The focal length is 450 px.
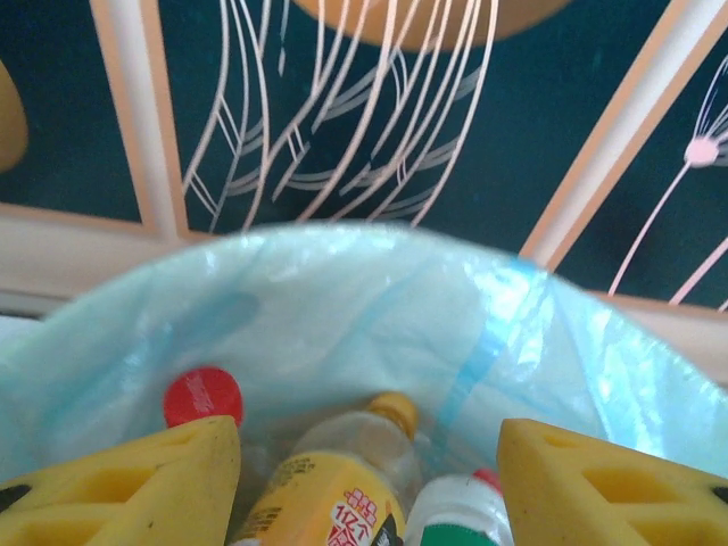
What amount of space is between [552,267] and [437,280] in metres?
0.294

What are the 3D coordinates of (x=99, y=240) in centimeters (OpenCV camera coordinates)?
(-25.3, -3.4, 43.0)

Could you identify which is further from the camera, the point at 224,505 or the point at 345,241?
the point at 345,241

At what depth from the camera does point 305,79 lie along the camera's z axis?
0.310 m

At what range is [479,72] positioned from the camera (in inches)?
11.87

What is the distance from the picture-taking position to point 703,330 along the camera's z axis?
497mm

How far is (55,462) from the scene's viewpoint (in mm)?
150

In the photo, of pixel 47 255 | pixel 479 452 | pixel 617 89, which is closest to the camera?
pixel 479 452

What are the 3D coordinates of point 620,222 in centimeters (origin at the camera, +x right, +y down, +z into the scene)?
(22.7, -4.7, 39.1)

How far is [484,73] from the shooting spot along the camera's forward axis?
0.991ft

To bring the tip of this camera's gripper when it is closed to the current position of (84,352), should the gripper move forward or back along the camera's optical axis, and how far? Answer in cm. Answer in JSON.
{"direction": "forward", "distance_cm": 5.1}

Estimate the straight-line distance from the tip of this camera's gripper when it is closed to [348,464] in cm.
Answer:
9.2

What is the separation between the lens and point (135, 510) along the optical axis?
5.8 cm

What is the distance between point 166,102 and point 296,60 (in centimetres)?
10.3

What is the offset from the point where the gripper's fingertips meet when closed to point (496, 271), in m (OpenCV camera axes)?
(0.052, -0.036, 0.086)

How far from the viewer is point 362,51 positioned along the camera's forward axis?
29.5 cm

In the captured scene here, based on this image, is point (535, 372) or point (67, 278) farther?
point (67, 278)

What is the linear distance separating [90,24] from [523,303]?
12.41 inches

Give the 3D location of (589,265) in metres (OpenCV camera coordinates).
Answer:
(0.220, -0.010, 0.431)

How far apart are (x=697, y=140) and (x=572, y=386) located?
0.270m

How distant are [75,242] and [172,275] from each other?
0.350m

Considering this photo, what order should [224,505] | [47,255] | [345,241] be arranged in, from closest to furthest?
[224,505] < [345,241] < [47,255]

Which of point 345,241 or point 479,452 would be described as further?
point 479,452

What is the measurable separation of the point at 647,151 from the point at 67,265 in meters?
0.539

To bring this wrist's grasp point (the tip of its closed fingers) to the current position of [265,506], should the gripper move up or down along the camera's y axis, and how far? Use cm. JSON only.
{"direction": "down", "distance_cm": 5.0}

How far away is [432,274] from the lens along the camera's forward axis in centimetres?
18.5

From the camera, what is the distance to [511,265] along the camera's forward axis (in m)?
0.179
